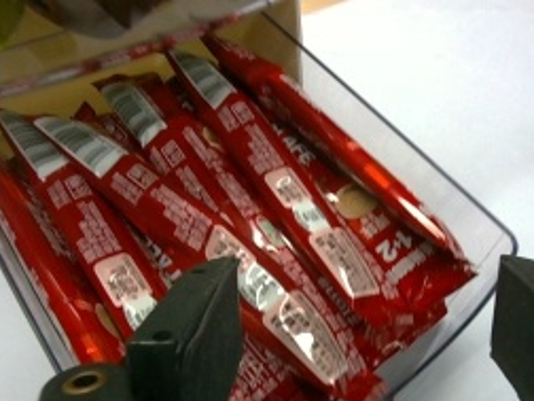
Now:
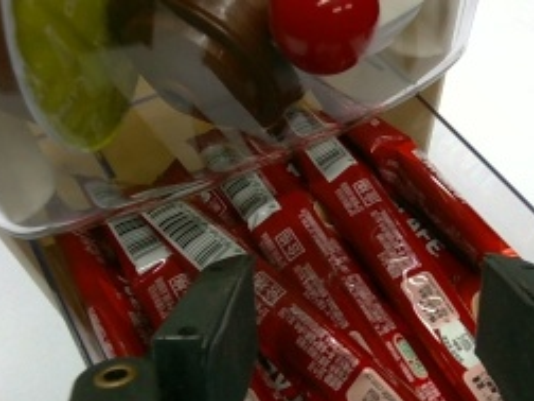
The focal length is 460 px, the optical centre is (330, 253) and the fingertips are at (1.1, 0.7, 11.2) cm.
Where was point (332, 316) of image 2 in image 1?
[203, 202]
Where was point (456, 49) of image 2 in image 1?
out of view
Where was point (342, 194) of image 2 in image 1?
[222, 115]
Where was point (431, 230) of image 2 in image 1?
[303, 144]
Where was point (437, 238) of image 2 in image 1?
[309, 151]
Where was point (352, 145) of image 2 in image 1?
[232, 76]
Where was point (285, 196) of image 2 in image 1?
[171, 118]
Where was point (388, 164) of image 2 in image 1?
[263, 90]
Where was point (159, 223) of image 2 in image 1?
[55, 135]
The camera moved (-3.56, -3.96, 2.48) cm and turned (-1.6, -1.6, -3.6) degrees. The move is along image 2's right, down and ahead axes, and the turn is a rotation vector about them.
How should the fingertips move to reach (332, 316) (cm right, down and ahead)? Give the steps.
Same point in image 1: (203, 202)
Lens distortion: small
Without the rotation = (203, 202) rotated by (1.6, 1.6, 3.6) degrees = (220, 182)
Disparity in y = 182 - 316 = -134 px
Pixels from centre = 182 - 253 = -71 px
Depth = (focal length * move down - pixels from centre * move ahead) / disparity = (460 * (-3.96) - (-71) * 2.48) / (-134) = (-1821.6 - (-176.08)) / (-134) = -1645.52 / (-134) = 12.3 cm
Right of the camera = (x - centre x) * depth / focal length = (332 - 330) * 12.3 / 460 = 0.1 cm
Down from the camera = (y - centre y) * depth / focal length = (316 - 253) * 12.3 / 460 = 1.7 cm
Offset = (right, down, depth) - fingertips = (0.1, 1.7, 12.3) - (1.1, 0.7, 11.2) = (-1.0, 1.0, 1.1) cm
Between the fingers? maybe
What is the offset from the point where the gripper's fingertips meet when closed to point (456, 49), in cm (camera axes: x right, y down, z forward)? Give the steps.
Same point in image 1: out of view, so can't triangulate
Depth ≈ 12.5 cm
Right of the camera = (x - centre x) * depth / focal length = (456 - 330) * 12.5 / 460 = 3.4 cm
Down from the camera = (y - centre y) * depth / focal length = (49 - 253) * 12.5 / 460 = -5.5 cm
Offset = (right, down, depth) - fingertips = (3.4, -5.5, 12.5) - (1.1, 0.7, 11.2) = (2.3, -6.2, 1.3) cm
Between the fingers? no
